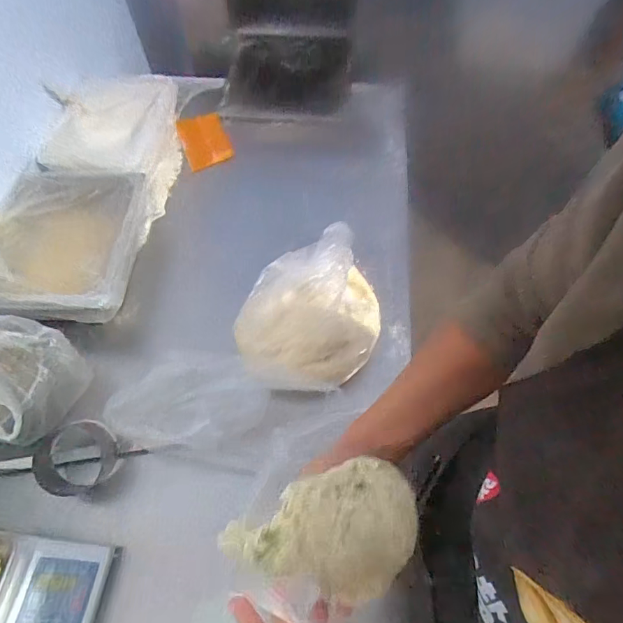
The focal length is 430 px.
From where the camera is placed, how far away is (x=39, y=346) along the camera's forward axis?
0.669 m

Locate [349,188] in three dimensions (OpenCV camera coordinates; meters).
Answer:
(0.107, -0.345, 1.222)

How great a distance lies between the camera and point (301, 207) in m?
1.306

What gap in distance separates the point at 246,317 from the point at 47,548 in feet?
1.389

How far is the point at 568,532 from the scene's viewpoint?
0.840 ft

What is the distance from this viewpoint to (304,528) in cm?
35.7

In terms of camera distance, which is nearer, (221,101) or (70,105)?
(70,105)

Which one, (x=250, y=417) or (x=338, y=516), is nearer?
(x=338, y=516)

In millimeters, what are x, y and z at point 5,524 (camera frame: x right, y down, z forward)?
(-515, 359, 732)

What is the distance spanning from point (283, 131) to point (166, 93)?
1.014 ft

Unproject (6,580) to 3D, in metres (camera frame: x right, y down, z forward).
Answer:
(-0.386, 0.341, 0.550)

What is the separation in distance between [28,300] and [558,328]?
31.34 inches

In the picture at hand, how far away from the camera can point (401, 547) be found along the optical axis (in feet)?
1.214

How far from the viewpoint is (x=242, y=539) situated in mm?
406

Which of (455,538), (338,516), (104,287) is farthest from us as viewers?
(104,287)

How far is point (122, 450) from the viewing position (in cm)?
70.7

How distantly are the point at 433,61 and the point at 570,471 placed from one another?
1.117ft

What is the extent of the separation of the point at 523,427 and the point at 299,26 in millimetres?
1482

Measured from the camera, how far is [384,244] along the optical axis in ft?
3.109

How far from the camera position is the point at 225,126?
3.721ft

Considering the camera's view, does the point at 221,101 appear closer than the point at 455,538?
No

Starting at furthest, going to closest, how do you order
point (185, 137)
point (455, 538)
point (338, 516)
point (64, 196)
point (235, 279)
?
point (235, 279) → point (185, 137) → point (64, 196) → point (455, 538) → point (338, 516)

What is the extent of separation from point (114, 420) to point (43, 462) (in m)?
0.132
